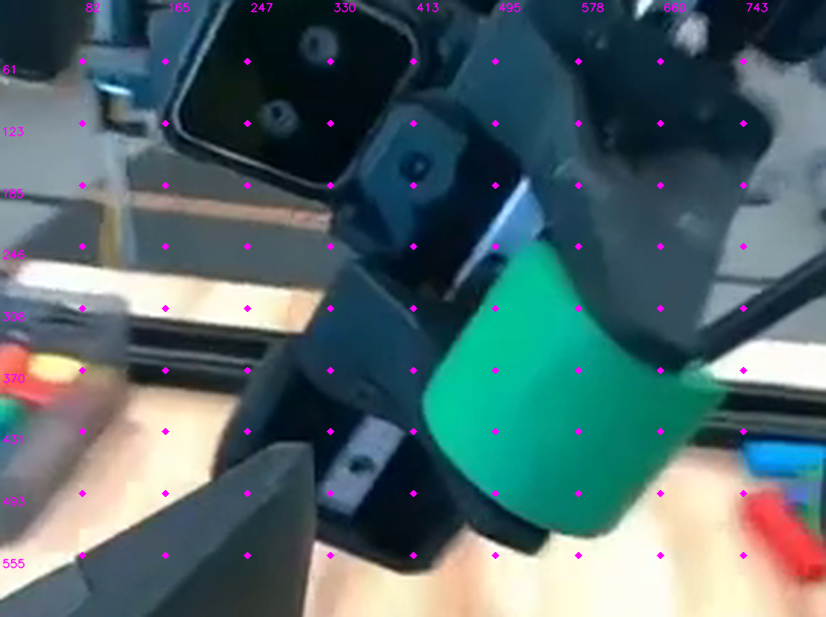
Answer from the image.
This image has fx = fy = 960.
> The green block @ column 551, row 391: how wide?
I'd put it at 3.6 cm.
